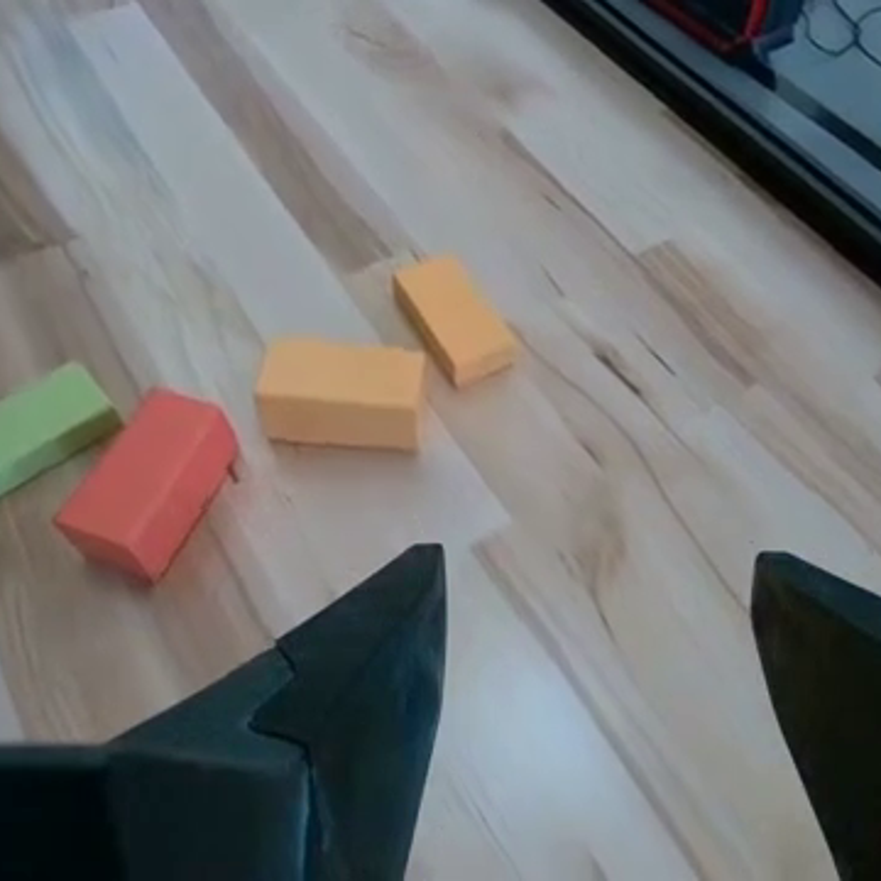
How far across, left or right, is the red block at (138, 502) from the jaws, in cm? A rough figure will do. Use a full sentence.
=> Compared with the fingertips, the red block at (138, 502) sits off to the side by 14 cm to the left.
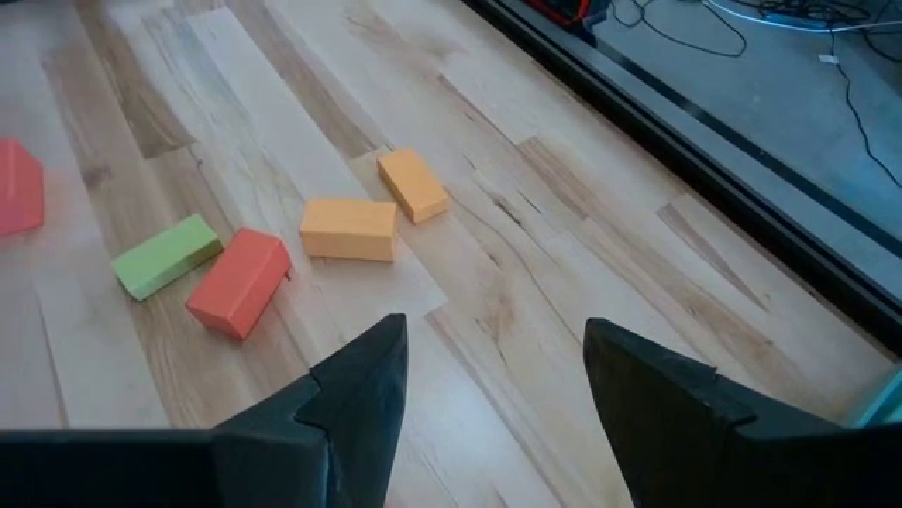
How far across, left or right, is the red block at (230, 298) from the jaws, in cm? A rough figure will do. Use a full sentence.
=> Compared with the fingertips, the red block at (230, 298) sits off to the side by 14 cm to the left.
